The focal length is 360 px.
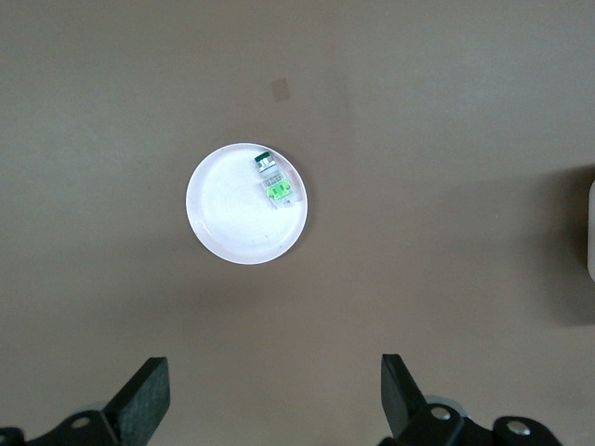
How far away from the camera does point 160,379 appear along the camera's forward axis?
14.1cm

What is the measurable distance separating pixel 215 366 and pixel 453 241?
44.6cm

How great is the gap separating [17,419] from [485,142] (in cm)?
93.1

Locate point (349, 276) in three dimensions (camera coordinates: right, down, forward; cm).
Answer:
(7.8, 7.9, 57.6)

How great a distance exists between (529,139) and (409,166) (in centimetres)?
17.8

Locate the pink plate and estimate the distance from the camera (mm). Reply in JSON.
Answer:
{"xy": [223, 209], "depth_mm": 561}

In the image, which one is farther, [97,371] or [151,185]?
[97,371]

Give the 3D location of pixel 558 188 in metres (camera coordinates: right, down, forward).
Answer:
(0.387, -0.059, 0.536)

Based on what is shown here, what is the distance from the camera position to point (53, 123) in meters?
0.548

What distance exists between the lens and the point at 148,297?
0.598 m

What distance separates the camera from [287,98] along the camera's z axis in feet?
1.734

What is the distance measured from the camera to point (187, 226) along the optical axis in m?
0.572

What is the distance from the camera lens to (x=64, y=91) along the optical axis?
0.539 metres

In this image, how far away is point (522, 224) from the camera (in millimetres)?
549

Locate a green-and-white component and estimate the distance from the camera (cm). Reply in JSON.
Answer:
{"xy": [272, 181], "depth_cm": 52.5}

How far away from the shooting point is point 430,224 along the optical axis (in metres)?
0.554

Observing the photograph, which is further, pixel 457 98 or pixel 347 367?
pixel 347 367

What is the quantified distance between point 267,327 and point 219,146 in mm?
302

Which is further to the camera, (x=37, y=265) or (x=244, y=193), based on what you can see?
(x=37, y=265)
